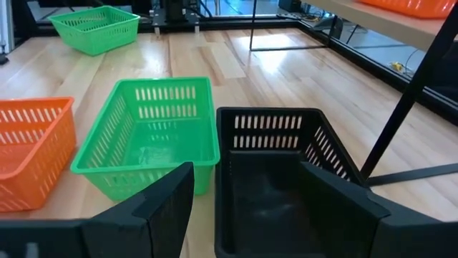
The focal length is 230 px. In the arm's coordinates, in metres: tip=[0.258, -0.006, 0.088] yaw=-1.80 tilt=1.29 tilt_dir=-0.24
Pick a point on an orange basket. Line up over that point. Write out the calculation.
Orange basket: pixel (37, 125)
Going straight down, the gripper lands: below the picture
Gap right in the picture ≈ -0.217 m
Gap up in the picture ≈ 0.129 m
Picture right, in the arm's axes = (cos(yaw), sin(yaw)) = (cos(-1.80), sin(-1.80)) = (-0.227, -0.974)
Picture up, in the arm's axes = (-sin(yaw), cos(yaw)) = (0.974, -0.227)
Move = gap right · picture right + gap up · picture up = -0.217 · (-0.227, -0.974) + 0.129 · (0.974, -0.227) = (0.175, 0.182) m
Target = tip + move = (0.258, -0.006) + (0.175, 0.182) = (0.433, 0.176) m
Distance to move = √(0.175² + 0.182²) = 0.252 m
Already lined up (within 0.02 m)? 0.252 ≥ 0.02, so no
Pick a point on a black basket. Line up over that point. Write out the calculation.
Black basket: pixel (273, 138)
Going straight down, the gripper lands: below the picture
Gap right in the picture ≈ 0.042 m
Gap up in the picture ≈ 0.127 m
Picture right, in the arm's axes = (cos(yaw), sin(yaw)) = (cos(-1.80), sin(-1.80)) = (-0.227, -0.974)
Picture up, in the arm's axes = (-sin(yaw), cos(yaw)) = (0.974, -0.227)
Move = gap right · picture right + gap up · picture up = 0.042 · (-0.227, -0.974) + 0.127 · (0.974, -0.227) = (0.114, -0.070) m
Target = tip + move = (0.258, -0.006) + (0.114, -0.070) = (0.372, -0.076) m
Distance to move = √(0.114² + (-0.070)²) = 0.134 m
Already lined up (within 0.02 m)? 0.134 ≥ 0.02, so no
